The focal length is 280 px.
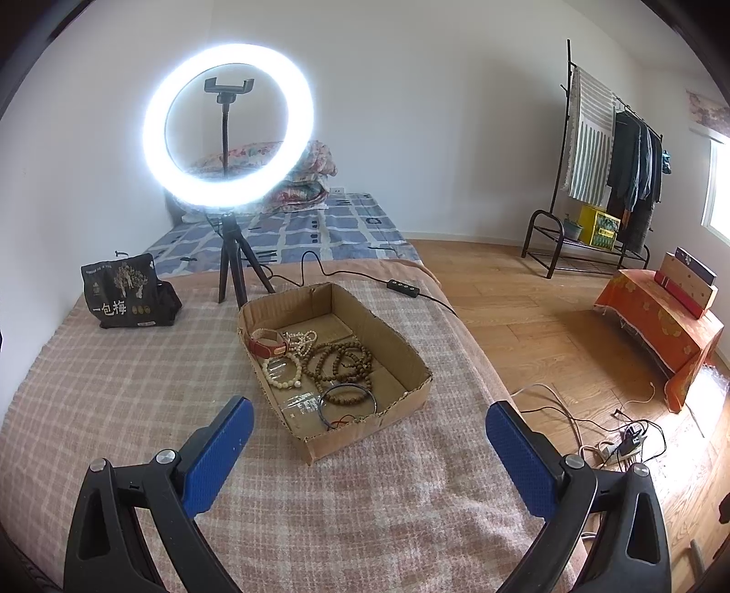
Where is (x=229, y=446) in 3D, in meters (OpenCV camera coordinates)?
(-0.048, 0.046, 0.083)

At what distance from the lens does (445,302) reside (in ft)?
1.919

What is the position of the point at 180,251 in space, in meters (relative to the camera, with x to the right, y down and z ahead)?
(-0.640, -0.227, 0.791)

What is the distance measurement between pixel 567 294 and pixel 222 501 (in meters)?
1.771

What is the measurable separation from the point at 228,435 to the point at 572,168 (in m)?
1.999

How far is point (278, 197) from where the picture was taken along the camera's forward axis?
110.9 cm

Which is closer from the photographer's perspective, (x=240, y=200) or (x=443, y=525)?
(x=443, y=525)

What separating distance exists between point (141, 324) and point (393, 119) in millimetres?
1629

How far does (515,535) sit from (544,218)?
2007mm

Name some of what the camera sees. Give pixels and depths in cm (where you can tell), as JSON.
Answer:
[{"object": "black printed bag", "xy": [123, 292]}, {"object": "cream bead bracelet", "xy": [283, 374]}, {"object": "cardboard tray", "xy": [413, 365], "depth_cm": 33.6}, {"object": "checked blanket", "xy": [114, 388]}, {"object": "lit ring light", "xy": [228, 121]}, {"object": "dark bangle", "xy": [347, 404]}]

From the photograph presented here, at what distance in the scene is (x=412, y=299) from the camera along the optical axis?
0.554 meters

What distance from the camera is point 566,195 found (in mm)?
1420

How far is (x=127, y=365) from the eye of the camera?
1.138ft

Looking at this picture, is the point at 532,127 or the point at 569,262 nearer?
the point at 532,127

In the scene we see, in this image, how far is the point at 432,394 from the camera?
35.6cm

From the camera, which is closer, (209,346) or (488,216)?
(209,346)

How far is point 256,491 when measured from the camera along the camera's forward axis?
0.769 ft

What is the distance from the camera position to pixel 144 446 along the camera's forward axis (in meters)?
0.245
